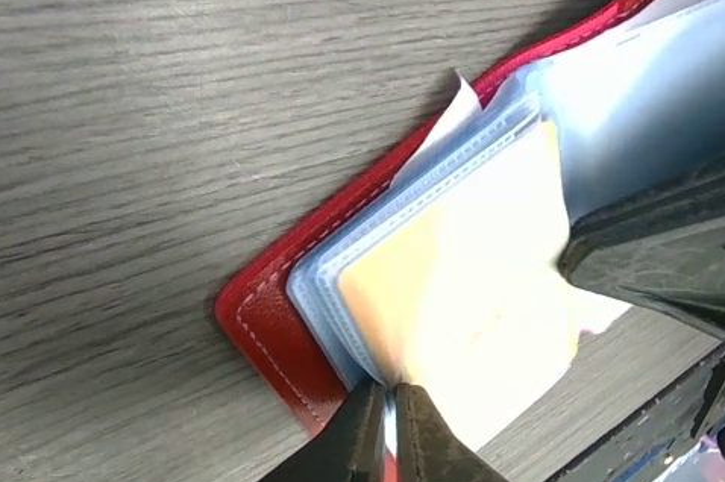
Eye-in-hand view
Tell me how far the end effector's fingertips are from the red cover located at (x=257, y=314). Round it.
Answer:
0.04m away.
